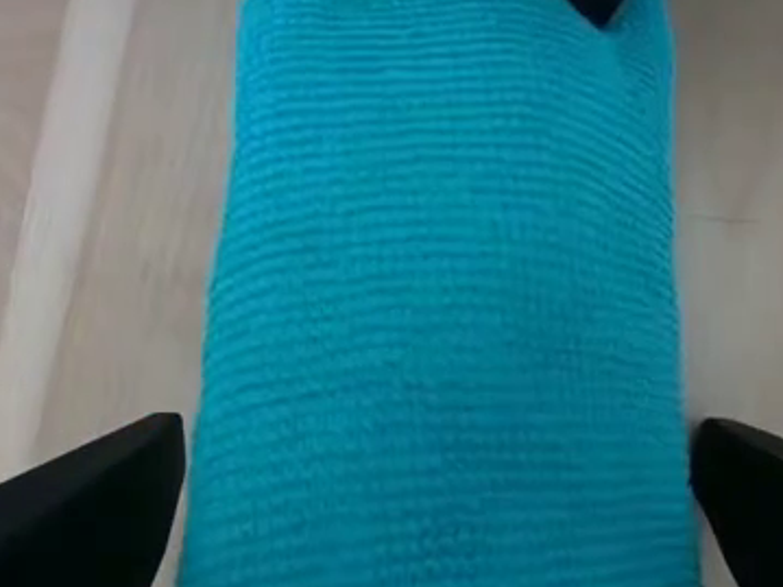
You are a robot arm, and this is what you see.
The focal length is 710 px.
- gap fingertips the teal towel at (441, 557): 3 centimeters
